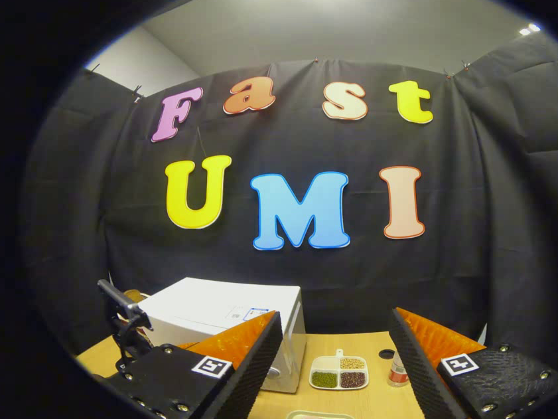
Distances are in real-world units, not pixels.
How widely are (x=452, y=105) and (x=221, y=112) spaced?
0.994m

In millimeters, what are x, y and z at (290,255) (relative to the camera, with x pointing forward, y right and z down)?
(712, 35, 177)

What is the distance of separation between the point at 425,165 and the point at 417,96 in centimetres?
37.9

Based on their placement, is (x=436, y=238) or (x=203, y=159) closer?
(x=436, y=238)

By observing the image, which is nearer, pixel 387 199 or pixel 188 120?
pixel 387 199

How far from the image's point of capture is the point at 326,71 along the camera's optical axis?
0.738 meters

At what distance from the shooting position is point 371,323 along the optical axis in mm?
634

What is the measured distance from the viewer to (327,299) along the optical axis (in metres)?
0.677

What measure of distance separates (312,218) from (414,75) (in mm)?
904

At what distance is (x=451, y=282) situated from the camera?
0.561 m

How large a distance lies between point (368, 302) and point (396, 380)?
381mm

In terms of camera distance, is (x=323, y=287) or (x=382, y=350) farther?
(x=323, y=287)

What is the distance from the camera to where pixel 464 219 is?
547mm

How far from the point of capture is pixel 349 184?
2.245 ft

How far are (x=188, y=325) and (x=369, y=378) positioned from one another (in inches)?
18.50

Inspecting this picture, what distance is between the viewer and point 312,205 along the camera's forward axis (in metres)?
0.704

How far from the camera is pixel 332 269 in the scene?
0.680 m

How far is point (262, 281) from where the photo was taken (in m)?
0.728

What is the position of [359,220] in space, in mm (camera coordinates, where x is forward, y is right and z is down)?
(671, 267, 42)

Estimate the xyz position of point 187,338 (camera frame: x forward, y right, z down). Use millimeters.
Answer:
(344, -222, 296)

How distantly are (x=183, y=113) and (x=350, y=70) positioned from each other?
0.775 metres
